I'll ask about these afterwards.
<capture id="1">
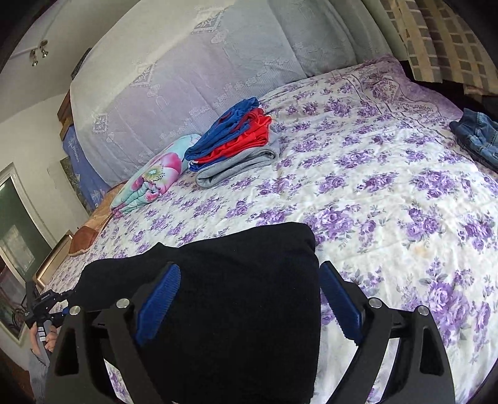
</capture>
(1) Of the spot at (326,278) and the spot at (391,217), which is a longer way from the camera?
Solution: spot at (391,217)
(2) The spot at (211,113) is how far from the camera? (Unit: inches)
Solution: 32.6
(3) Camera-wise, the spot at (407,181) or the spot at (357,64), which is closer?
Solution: spot at (407,181)
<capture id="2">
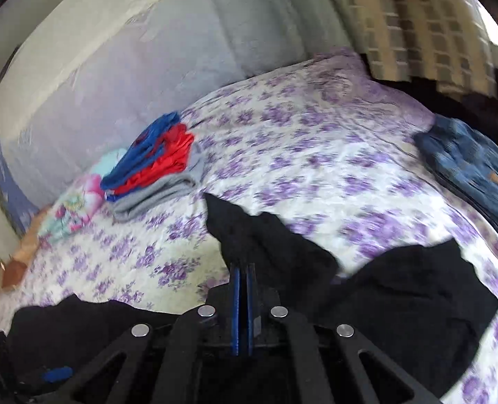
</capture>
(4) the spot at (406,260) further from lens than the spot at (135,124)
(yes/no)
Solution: no
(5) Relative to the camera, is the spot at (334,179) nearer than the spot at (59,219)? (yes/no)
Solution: yes
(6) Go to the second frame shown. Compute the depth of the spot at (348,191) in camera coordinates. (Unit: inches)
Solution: 9.9
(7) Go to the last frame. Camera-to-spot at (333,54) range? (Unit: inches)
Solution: 23.4
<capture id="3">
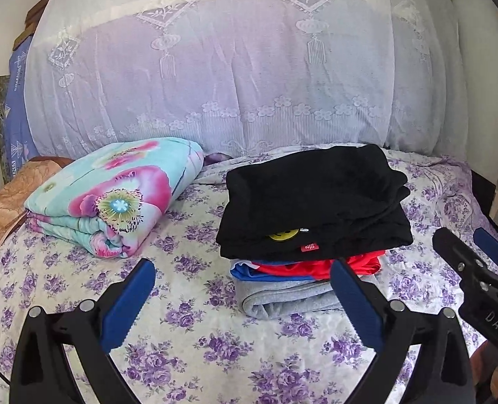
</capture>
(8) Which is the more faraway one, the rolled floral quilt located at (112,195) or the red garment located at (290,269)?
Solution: rolled floral quilt
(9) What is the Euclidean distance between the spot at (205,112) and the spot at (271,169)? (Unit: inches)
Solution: 15.5
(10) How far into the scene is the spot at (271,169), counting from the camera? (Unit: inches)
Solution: 12.6
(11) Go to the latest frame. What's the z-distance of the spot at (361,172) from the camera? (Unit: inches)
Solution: 11.2
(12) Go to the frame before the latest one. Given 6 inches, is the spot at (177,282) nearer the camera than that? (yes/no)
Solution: no
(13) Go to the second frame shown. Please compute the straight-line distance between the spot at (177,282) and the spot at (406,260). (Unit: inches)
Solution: 9.4
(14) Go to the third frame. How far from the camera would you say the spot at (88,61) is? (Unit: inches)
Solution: 18.7
